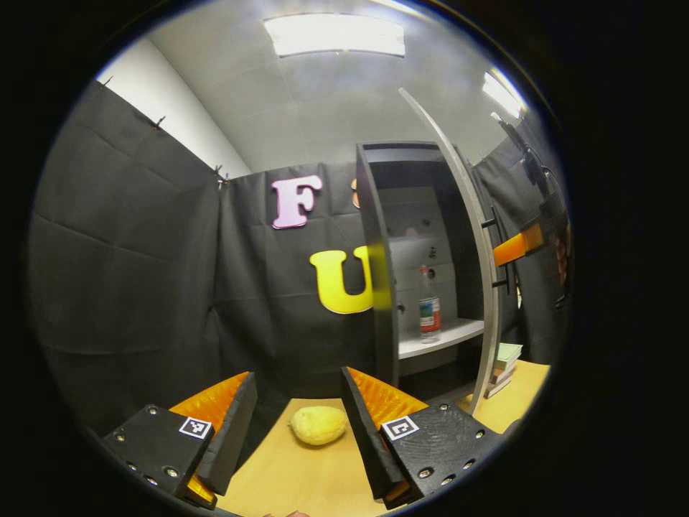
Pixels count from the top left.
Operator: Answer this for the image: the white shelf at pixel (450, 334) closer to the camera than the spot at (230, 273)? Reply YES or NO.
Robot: YES
